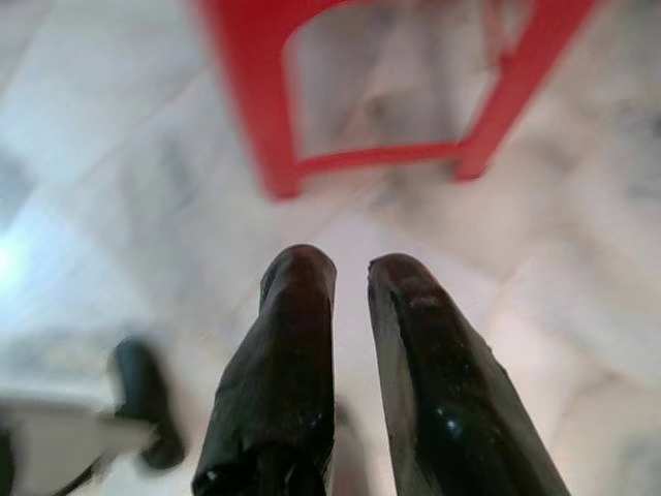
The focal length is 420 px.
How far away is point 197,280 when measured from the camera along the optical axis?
0.629m

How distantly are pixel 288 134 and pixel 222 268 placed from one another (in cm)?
26.7

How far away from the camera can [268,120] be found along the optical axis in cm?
40.9

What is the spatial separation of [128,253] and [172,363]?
0.181 meters

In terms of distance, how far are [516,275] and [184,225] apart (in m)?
0.510

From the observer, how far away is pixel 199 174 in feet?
2.115

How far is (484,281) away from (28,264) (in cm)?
70.4

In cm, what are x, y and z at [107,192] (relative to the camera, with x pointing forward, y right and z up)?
(64.9, -34.4, 7.6)

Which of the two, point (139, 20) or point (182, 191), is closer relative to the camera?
point (182, 191)

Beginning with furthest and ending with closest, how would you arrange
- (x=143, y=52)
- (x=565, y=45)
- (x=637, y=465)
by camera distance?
(x=143, y=52), (x=637, y=465), (x=565, y=45)

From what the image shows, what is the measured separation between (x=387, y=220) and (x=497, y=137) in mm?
199

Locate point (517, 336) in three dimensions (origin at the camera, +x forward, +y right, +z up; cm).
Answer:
(61.0, 28.3, -14.2)

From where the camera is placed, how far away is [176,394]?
615 mm

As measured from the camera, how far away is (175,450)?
593 mm

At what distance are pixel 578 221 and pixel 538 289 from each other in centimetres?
12.4

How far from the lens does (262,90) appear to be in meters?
0.357

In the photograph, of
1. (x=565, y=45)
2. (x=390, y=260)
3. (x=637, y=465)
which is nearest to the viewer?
(x=390, y=260)

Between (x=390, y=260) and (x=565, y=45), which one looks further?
(x=565, y=45)

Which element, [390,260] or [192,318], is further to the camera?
[192,318]

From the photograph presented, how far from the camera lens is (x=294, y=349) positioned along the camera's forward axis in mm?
62

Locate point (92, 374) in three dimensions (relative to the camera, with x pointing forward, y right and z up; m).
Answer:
(0.625, -0.356, -0.203)

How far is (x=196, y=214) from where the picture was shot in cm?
63.9

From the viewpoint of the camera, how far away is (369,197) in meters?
0.636
